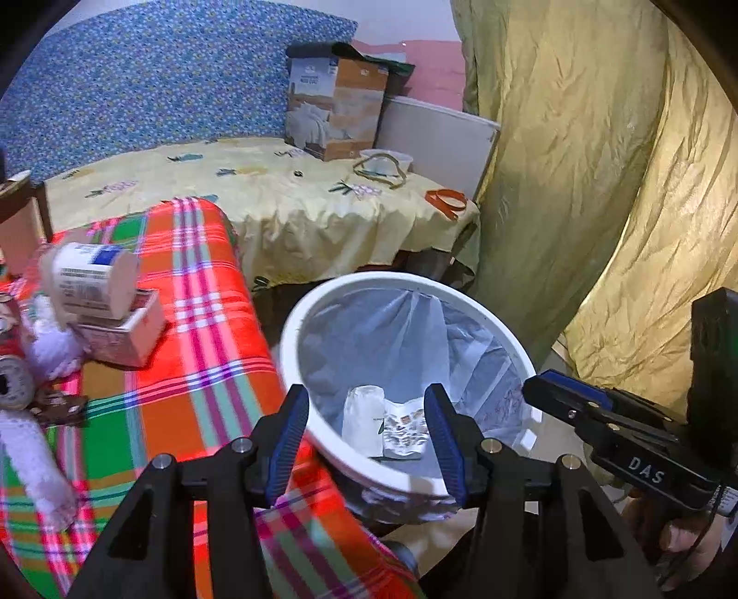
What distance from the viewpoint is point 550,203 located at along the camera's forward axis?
28.32 inches

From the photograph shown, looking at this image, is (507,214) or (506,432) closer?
(506,432)

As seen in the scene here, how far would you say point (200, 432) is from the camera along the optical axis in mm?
145

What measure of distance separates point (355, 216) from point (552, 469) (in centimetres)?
68.7

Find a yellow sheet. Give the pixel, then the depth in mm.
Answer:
(277, 194), 641 mm

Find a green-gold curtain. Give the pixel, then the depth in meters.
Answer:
(577, 161), 0.603 meters

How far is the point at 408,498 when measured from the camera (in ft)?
0.495

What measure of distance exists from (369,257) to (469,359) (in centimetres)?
53.0

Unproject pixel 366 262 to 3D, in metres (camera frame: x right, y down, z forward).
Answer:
(0.003, -0.156, 0.795)

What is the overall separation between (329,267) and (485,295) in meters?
0.615

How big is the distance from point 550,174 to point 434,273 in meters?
0.584

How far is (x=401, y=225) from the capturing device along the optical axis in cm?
77.2

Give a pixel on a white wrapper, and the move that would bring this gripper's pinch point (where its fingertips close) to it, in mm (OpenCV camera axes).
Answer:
(365,415), offset (0, 75, 177)

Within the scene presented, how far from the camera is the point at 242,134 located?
3.724 ft

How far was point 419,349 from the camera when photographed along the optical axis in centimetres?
35.7

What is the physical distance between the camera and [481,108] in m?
0.847

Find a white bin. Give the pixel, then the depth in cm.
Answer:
(295, 323), 23.1 cm

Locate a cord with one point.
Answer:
(378,171)

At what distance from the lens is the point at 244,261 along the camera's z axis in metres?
0.567

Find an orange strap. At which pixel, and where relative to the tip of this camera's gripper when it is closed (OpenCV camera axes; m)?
[448, 201], offset (0.281, -0.429, 0.747)

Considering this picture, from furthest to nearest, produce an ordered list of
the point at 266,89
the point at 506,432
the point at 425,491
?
1. the point at 266,89
2. the point at 506,432
3. the point at 425,491

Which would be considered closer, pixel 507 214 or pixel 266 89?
pixel 507 214

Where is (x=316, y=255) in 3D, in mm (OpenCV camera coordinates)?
(-117, -151, 673)
